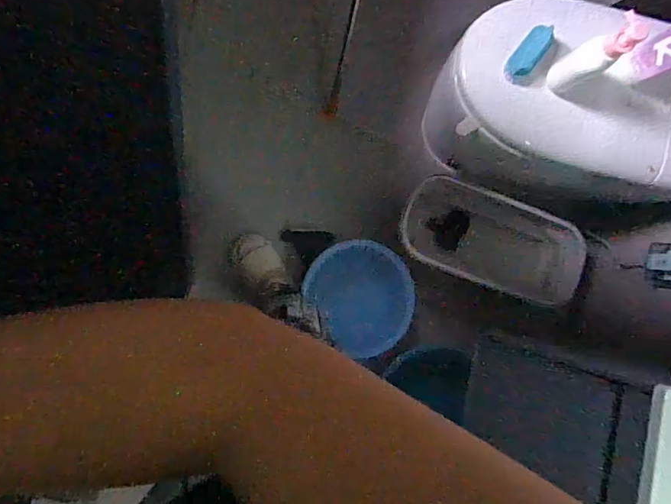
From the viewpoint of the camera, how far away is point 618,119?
1.121 meters

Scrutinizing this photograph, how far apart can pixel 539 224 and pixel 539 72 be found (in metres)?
0.513

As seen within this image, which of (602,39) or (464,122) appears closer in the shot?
(602,39)

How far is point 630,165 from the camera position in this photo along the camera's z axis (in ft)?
3.803

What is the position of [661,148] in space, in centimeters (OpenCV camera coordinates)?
(75.9, -24.1, 109.5)

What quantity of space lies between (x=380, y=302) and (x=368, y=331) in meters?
0.089

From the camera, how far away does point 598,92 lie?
1.130m

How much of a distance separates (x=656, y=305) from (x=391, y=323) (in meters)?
0.705

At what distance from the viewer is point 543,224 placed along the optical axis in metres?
1.403

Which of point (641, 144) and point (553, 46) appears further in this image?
point (641, 144)

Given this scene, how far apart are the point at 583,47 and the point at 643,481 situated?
2.587 feet

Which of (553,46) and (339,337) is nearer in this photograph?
(553,46)

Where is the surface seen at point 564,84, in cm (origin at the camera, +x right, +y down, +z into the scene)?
(49.9, -36.4, 100.6)

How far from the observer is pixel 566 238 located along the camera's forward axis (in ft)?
4.557

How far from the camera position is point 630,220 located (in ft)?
4.251

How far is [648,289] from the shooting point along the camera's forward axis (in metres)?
1.300

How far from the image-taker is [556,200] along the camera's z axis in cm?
135.7

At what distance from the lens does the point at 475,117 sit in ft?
3.508

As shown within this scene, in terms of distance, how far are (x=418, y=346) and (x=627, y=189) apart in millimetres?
674

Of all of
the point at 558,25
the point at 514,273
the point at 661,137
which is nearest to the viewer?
the point at 558,25

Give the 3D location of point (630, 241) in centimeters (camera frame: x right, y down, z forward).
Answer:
(83.7, -3.1, 133.4)

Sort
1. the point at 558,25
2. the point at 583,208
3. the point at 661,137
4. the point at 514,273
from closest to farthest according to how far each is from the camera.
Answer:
the point at 558,25 → the point at 661,137 → the point at 583,208 → the point at 514,273

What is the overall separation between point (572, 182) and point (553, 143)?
133 millimetres
